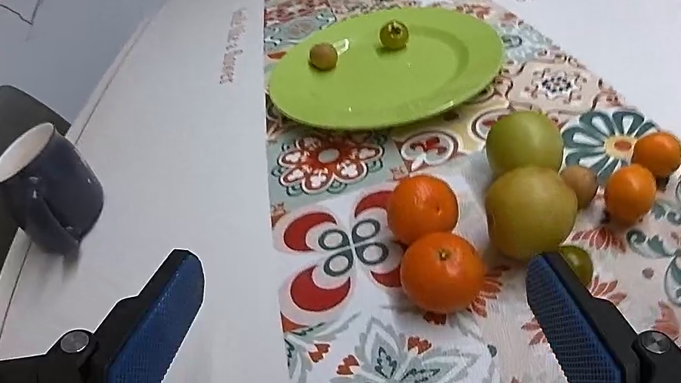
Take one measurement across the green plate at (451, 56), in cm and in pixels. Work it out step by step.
Actual span ≈ 21.3 cm
Opposite edges: (270, 92), (501, 45)
Span in pixels = √((501 - 270)² + (92 - 45)²) = 236 px
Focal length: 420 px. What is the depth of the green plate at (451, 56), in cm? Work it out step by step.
Depth = focal length · actual span / span in pixels = 420 · 21.3 / 236 = 37.9 cm
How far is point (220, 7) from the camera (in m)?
0.727
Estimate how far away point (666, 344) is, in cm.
6.3
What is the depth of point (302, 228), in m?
0.268
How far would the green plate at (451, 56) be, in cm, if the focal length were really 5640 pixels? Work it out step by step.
Depth = focal length · actual span / span in pixels = 5640 · 21.3 / 236 = 509.0 cm
